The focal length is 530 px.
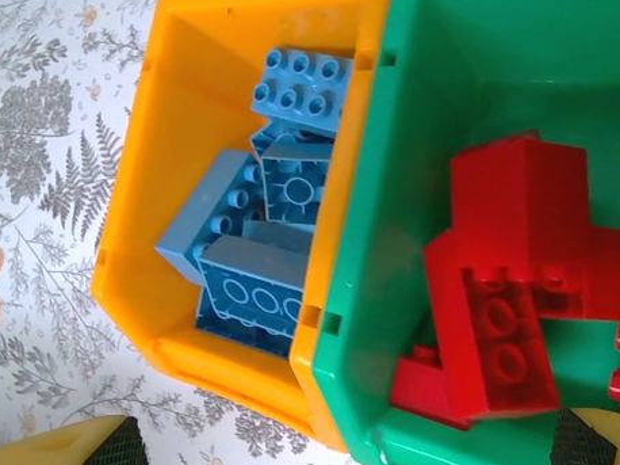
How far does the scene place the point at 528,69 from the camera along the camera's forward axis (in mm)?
211

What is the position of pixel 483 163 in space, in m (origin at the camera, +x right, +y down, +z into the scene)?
(0.056, -0.022, 0.167)

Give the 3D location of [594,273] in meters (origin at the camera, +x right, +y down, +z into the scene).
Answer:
(0.095, 0.013, 0.169)

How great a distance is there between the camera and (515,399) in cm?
16.8

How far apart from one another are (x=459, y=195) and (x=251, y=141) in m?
0.129

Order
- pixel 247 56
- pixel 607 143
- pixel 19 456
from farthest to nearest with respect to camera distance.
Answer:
1. pixel 247 56
2. pixel 607 143
3. pixel 19 456

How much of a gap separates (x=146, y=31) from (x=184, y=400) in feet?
0.816

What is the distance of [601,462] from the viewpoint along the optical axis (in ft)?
0.247

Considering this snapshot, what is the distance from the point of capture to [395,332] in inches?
7.67

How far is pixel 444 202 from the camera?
21.1 centimetres

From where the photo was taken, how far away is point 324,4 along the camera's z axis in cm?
19.8

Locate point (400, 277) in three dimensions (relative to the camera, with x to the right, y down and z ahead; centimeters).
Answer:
(3.3, 1.6, 19.0)

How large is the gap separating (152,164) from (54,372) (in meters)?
0.210

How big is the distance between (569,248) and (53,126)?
0.392m

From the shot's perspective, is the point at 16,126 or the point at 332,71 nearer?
the point at 332,71

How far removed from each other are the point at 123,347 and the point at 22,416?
0.117 metres

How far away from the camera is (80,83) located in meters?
0.410

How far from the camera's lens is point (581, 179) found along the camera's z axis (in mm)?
164

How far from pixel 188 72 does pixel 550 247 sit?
7.06 inches

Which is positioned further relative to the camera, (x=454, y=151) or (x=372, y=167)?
(x=454, y=151)

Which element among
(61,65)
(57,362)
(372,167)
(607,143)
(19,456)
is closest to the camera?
(19,456)

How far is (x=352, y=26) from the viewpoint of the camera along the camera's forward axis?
0.207 metres

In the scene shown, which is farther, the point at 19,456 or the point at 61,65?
the point at 61,65
